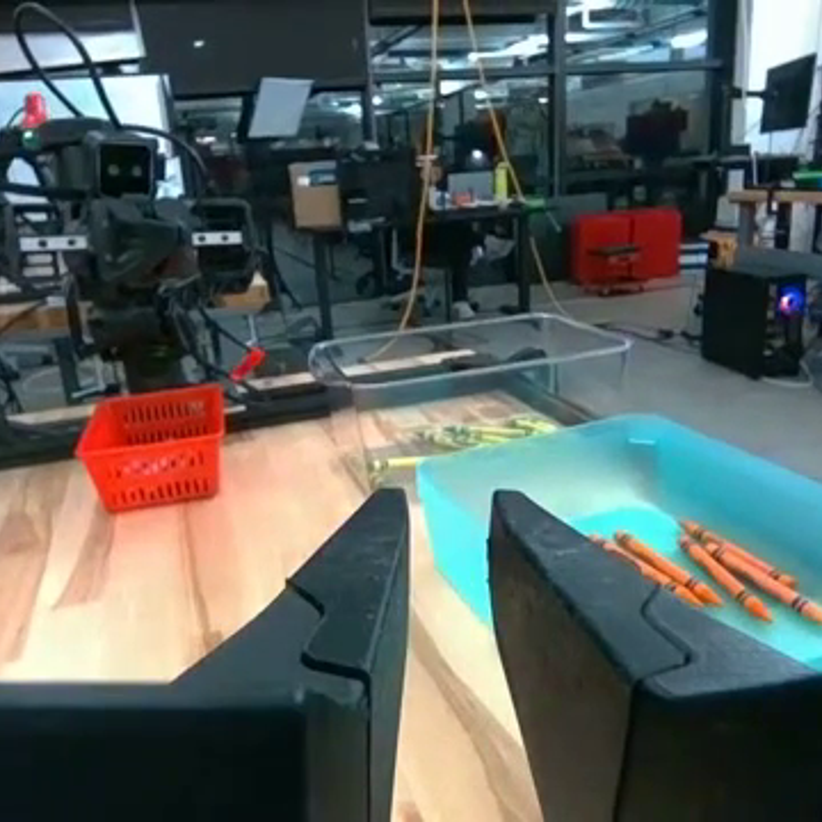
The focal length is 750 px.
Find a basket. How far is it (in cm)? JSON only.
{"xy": [147, 460], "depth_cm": 57.7}
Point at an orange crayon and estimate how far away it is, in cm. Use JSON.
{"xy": [699, 555], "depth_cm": 45.0}
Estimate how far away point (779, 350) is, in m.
3.367
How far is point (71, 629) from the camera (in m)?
0.435
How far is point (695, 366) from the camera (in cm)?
364.9
